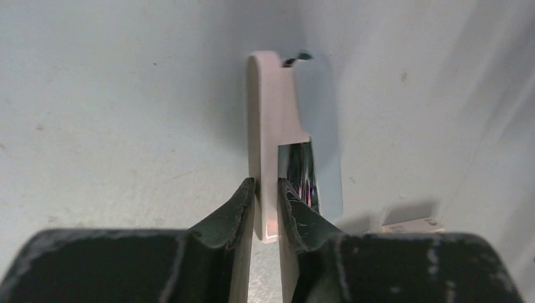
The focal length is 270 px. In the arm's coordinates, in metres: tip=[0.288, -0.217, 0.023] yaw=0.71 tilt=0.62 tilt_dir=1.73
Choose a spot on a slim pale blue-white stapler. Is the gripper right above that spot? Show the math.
Slim pale blue-white stapler: at (270, 120)
Where the gripper would land: (264, 184)
Gap right in the picture ≈ 0.001 m
Gap up in the picture ≈ 0.038 m
Picture right, in the arm's axes = (cos(yaw), sin(yaw)) = (cos(0.71), sin(0.71)) = (0.758, 0.652)
Picture up, in the arm's axes = (-sin(yaw), cos(yaw)) = (-0.652, 0.758)
Move = gap right × picture right + gap up × picture up = 0.001 × (0.758, 0.652) + 0.038 × (-0.652, 0.758) = (-0.024, 0.029) m
Goal = tip + move = (0.288, -0.217) + (-0.024, 0.029) = (0.264, -0.188) m
Length of the move = √((-0.024)² + 0.029²) = 0.038 m
Lined up (within 0.02 m)? 0.038 ≥ 0.02, so no
